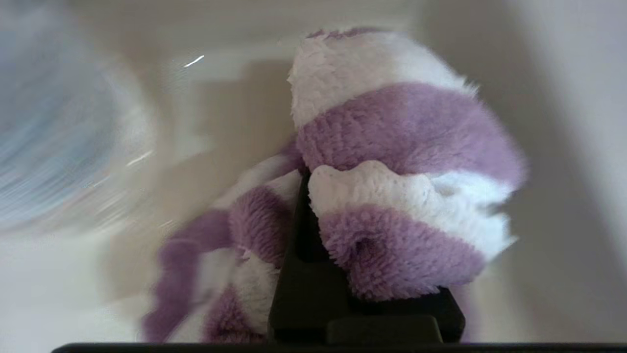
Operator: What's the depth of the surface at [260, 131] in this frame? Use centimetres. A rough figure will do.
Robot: 16 centimetres
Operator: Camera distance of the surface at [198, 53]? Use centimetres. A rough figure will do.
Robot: 17 centimetres
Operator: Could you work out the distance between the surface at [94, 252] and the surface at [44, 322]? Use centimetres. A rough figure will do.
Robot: 3 centimetres
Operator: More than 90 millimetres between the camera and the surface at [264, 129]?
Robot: yes
